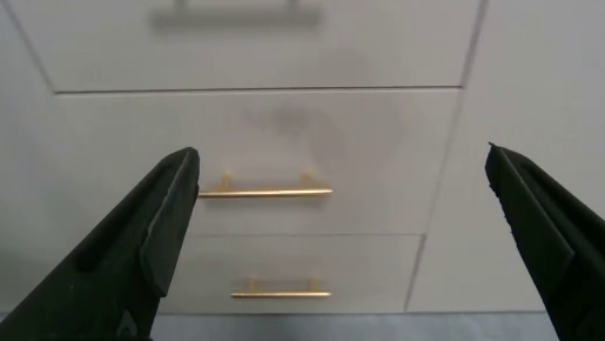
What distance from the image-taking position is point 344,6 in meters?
0.306

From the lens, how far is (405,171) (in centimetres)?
43.9

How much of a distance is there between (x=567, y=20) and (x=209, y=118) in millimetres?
333

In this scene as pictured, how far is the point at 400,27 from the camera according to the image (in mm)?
318

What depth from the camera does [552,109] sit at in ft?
1.232

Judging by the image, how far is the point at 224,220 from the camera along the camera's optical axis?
19.83 inches

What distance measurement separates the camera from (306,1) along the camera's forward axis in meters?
0.305

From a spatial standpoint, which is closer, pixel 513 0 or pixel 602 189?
pixel 513 0

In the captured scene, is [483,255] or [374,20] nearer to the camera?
[374,20]

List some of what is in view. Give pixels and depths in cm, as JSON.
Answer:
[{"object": "drawers", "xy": [260, 144], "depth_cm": 41.1}]

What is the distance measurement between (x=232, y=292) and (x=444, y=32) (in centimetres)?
51.4

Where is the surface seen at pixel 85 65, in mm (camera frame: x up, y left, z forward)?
(95, 196, 349)

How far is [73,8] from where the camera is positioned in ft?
1.025

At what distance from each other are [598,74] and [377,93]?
0.678ft

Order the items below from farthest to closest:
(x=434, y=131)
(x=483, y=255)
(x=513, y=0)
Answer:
1. (x=483, y=255)
2. (x=434, y=131)
3. (x=513, y=0)

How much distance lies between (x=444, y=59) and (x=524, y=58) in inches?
2.86

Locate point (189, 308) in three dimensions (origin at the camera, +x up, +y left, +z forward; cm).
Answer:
(-24.8, 20.2, 69.5)

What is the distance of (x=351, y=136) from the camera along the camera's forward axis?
1.322ft
